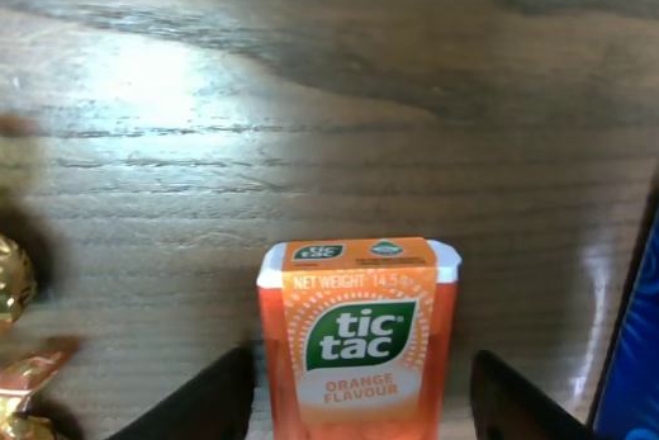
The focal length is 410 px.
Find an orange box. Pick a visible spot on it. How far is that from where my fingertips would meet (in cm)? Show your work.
Where the fingertips would meet: pixel (354, 376), depth ≈ 9.6 cm
Orange box: pixel (358, 294), depth ≈ 7.3 cm
Forward = object depth − fingertip depth = 7.3 − 9.6 = -2.3 cm
Right of the fingertips ≈ 0.1 cm
Down from the fingertips ≈ -2.3 cm
Distance = √(forward² + right² + down²) = √((-2.3)² + 0.1² + (-2.3)²) = 3.3 cm
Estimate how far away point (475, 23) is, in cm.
7.9
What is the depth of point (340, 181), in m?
0.09
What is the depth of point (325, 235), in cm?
8.9
